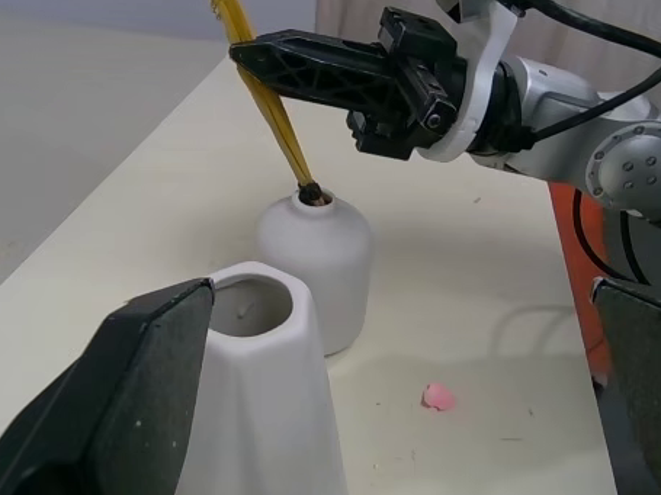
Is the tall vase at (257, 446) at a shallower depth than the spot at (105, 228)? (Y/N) Y.
